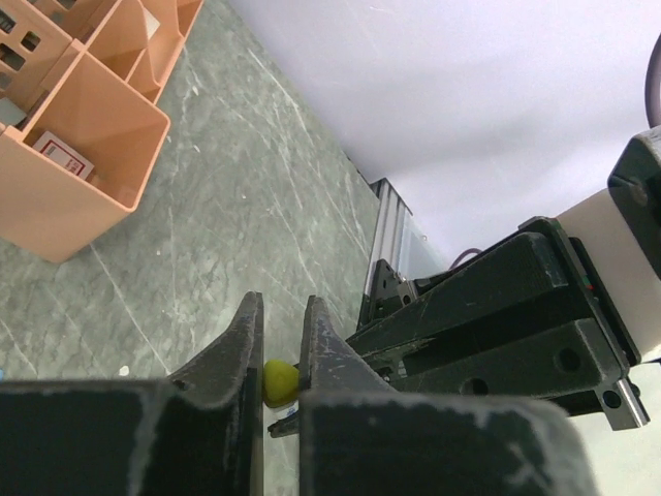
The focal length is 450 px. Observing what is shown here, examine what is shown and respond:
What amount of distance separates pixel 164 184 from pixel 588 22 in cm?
56.7

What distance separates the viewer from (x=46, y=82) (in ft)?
0.858

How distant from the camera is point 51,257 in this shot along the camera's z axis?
0.905 feet

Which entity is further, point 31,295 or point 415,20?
point 415,20

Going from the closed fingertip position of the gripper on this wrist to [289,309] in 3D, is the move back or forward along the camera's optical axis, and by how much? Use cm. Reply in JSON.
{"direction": "back", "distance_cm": 2.0}

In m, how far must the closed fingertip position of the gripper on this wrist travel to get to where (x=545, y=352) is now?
0.087

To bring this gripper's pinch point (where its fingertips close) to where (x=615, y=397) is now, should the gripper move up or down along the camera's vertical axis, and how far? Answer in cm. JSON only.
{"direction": "down", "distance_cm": 3.3}

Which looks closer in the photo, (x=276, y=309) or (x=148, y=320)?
(x=276, y=309)

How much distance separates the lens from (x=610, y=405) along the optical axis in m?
0.157

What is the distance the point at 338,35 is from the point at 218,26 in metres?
0.185

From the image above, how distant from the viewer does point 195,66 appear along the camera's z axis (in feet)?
1.567

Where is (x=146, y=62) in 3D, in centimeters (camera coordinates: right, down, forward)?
(-14.4, -14.4, 34.0)

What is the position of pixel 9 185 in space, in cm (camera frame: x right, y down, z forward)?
(-16.8, -3.3, 22.3)

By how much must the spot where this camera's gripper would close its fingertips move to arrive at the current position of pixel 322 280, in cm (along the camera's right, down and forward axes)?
(0.3, 2.0, 37.7)

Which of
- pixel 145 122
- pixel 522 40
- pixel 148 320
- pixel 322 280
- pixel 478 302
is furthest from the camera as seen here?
pixel 522 40

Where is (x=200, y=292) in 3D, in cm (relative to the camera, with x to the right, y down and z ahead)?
(-11.0, 3.8, 37.1)

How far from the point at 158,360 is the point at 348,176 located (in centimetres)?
43.9

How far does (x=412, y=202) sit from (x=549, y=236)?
65.7 centimetres

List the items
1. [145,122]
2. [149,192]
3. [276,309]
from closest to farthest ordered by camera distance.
[276,309]
[145,122]
[149,192]

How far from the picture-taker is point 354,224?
2.108ft

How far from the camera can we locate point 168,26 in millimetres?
395

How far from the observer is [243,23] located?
59.6cm

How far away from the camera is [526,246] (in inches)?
6.28

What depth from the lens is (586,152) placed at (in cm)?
69.6

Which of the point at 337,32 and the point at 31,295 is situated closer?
the point at 31,295

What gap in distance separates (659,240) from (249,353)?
13.5cm

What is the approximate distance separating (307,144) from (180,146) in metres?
0.233
